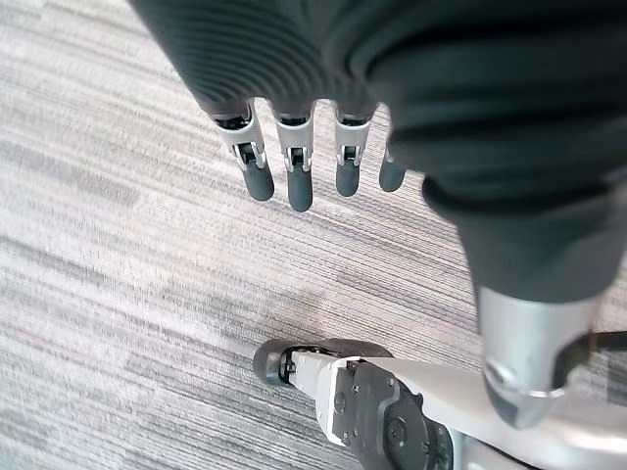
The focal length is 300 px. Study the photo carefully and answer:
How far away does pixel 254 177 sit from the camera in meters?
0.152

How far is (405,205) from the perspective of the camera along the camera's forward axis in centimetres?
45.7

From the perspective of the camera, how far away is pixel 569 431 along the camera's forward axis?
9.0 centimetres

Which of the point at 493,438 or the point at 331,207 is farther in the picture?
the point at 331,207

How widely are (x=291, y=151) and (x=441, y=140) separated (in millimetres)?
118

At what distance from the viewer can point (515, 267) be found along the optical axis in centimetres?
5.5

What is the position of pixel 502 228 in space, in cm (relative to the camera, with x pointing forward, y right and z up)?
(5.0, 3.0, 0.2)

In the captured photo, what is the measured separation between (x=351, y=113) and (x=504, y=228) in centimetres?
8.7

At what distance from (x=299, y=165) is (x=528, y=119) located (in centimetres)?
13.2

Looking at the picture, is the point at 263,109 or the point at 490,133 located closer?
the point at 490,133

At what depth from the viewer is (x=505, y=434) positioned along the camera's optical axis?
100mm

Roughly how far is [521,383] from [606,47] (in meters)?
0.067

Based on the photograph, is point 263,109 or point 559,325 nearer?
point 559,325

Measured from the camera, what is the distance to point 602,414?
0.305ft

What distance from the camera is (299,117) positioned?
4.07 inches

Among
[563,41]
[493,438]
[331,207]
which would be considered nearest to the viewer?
[563,41]

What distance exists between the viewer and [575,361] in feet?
0.211

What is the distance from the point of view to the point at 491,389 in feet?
0.260

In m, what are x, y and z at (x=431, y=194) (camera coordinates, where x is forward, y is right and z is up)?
(0.054, 0.020, 0.009)

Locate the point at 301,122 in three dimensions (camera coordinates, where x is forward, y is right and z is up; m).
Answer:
(0.125, -0.009, 0.051)

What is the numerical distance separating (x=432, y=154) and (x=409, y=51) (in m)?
0.015

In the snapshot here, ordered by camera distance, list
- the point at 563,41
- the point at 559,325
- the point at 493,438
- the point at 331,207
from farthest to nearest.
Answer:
1. the point at 331,207
2. the point at 493,438
3. the point at 559,325
4. the point at 563,41

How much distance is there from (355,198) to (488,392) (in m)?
0.386
